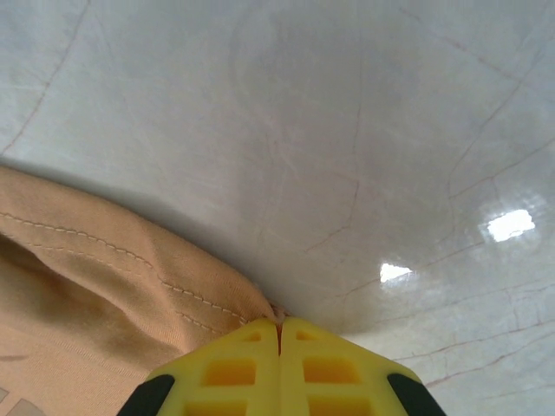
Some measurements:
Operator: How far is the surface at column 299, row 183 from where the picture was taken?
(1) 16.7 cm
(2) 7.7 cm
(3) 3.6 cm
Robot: (2) 7.7 cm
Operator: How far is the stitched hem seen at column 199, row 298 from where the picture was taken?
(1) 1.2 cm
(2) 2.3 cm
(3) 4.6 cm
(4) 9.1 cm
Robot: (4) 9.1 cm
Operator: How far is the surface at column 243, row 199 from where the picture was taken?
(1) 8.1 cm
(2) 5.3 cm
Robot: (1) 8.1 cm
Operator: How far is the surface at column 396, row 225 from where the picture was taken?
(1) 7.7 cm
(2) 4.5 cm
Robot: (1) 7.7 cm
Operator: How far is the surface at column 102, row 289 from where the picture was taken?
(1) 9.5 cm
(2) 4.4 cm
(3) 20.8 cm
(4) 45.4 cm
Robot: (1) 9.5 cm
